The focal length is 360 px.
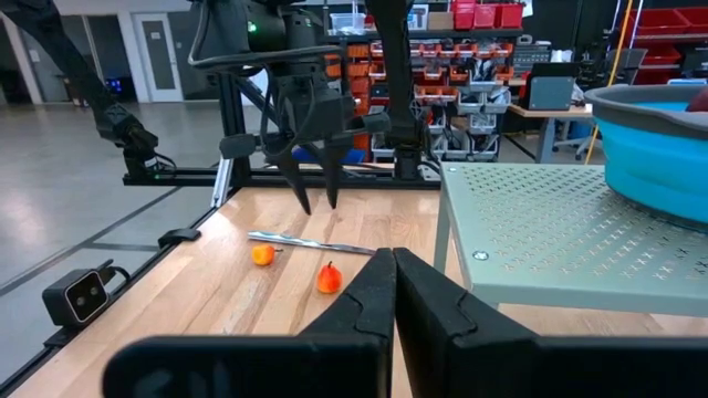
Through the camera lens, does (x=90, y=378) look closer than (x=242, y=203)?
Yes

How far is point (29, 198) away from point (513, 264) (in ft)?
12.752

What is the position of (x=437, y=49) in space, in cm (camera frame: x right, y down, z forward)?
(49.3, -92.1, 215.5)

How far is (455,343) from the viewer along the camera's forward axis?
0.056 meters

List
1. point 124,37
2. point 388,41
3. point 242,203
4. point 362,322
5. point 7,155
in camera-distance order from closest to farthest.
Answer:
1. point 362,322
2. point 388,41
3. point 242,203
4. point 7,155
5. point 124,37

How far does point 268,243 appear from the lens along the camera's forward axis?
0.551 meters

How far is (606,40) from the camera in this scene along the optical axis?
360.4cm

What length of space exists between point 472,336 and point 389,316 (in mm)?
15

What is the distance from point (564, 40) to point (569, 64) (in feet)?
8.598

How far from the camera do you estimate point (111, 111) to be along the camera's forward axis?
0.727 meters

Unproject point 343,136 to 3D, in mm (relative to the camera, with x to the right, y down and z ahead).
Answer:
(-12, -67, 370)

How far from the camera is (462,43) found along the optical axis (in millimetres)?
2134

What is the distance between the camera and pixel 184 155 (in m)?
3.206

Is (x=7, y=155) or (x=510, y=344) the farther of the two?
(x=7, y=155)

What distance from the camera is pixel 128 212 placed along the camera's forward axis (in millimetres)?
2652

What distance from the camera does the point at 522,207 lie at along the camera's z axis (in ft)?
0.919

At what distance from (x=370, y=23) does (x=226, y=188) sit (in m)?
2.330
